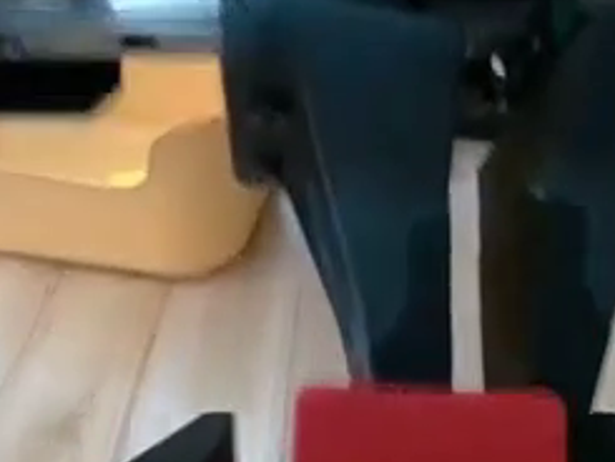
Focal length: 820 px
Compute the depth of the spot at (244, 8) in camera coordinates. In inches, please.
4.1 in.
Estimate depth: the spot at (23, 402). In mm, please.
422 mm.
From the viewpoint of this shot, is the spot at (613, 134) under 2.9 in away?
No.
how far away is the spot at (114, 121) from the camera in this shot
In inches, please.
24.8 in.
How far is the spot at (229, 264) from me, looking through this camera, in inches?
20.1 in.
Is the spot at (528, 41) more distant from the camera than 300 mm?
No.
